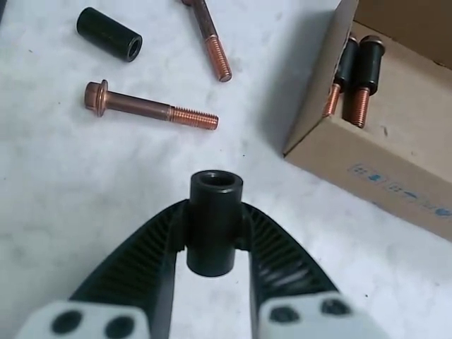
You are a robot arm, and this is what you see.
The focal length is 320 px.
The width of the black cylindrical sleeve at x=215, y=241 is 19 millimetres.
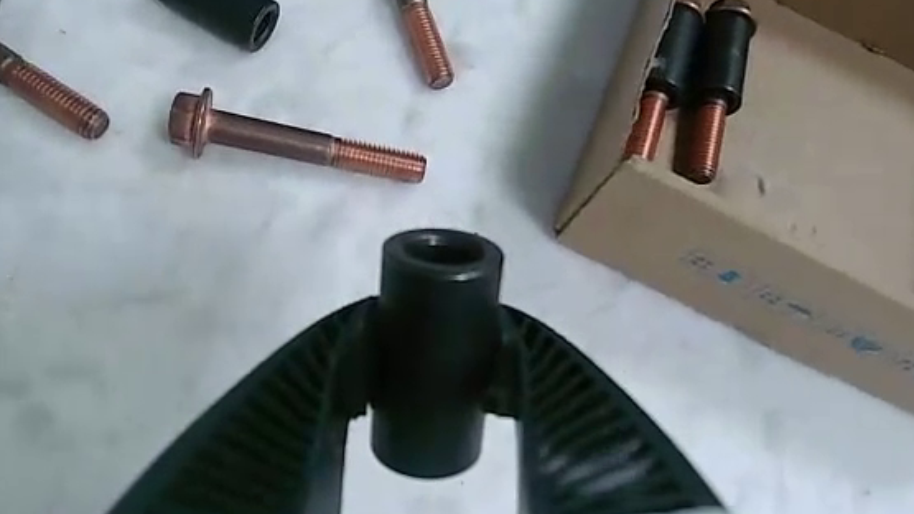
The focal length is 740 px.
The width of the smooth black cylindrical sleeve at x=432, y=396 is 21 millimetres.
